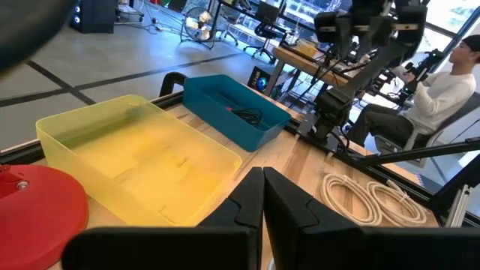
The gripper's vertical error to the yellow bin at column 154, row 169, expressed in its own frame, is 13.9 cm down.
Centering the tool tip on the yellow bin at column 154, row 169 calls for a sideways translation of 16.2 cm to the left.
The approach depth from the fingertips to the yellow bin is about 27.6 cm.
